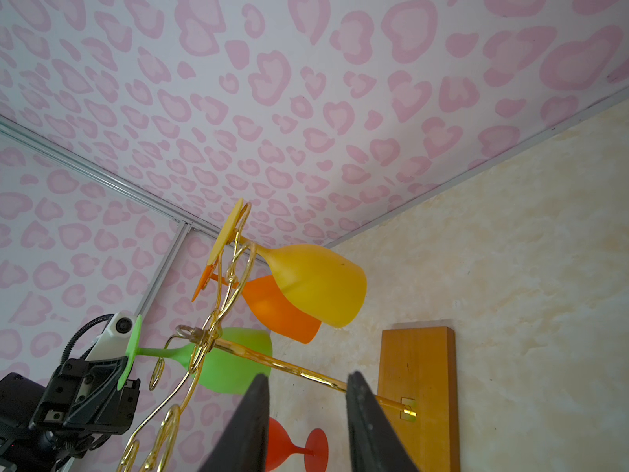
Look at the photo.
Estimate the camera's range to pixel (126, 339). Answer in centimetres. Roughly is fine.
38 cm
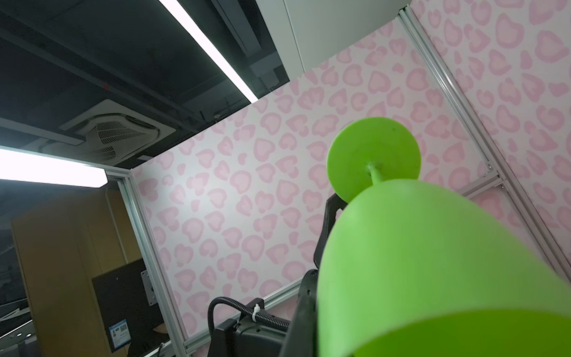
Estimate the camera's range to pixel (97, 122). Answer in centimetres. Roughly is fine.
250 cm
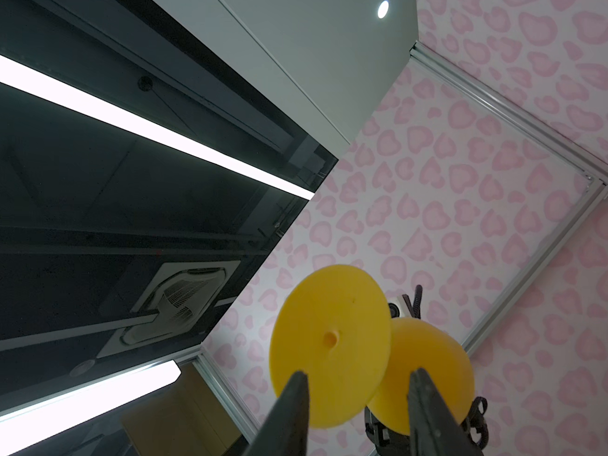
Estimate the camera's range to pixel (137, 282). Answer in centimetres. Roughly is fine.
271 cm
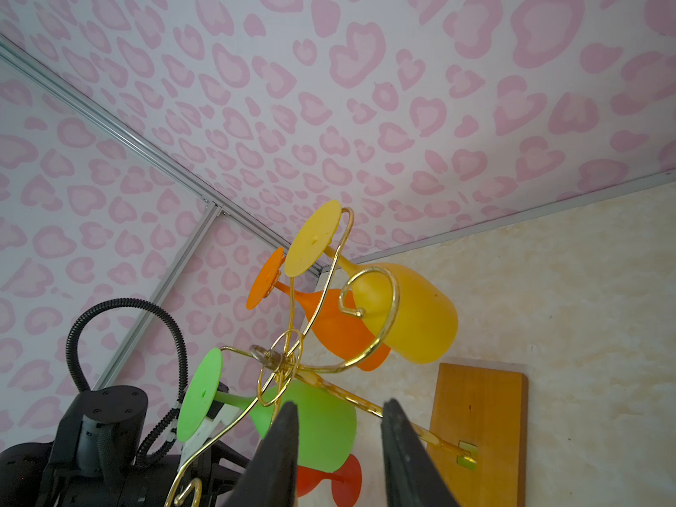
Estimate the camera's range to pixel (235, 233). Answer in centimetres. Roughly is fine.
90 cm
